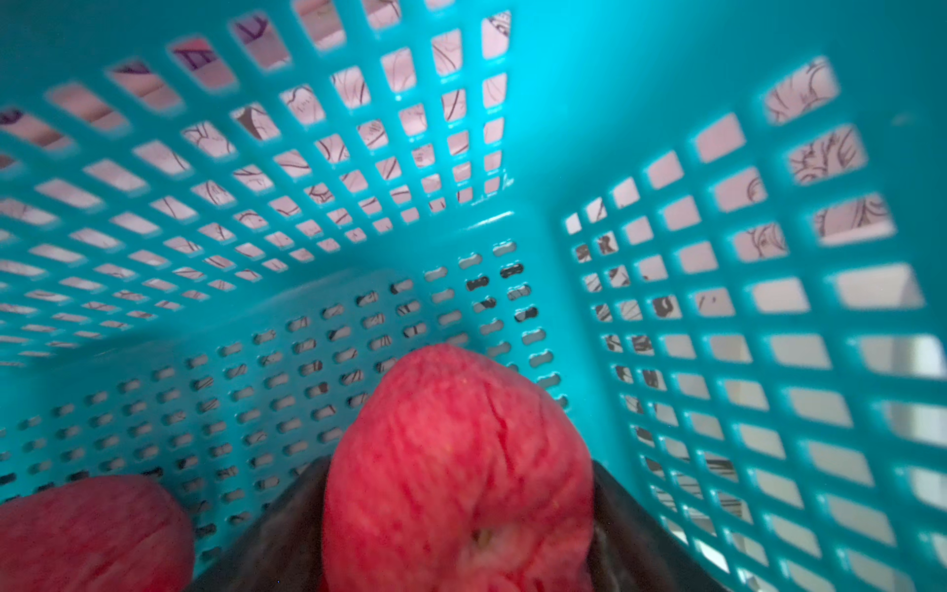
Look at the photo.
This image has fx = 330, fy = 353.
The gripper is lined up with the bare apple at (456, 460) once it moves 0.0 centimetres left and 3.1 centimetres up.
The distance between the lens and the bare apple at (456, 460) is 6.5 centimetres.
